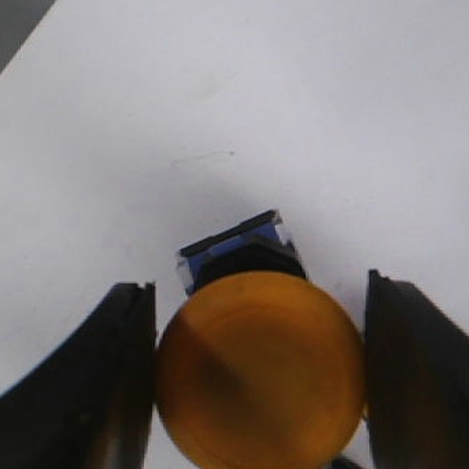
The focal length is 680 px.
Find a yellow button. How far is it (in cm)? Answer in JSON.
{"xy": [259, 359], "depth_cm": 11.7}
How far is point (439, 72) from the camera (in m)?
0.272
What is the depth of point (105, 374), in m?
0.087
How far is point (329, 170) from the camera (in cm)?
26.8
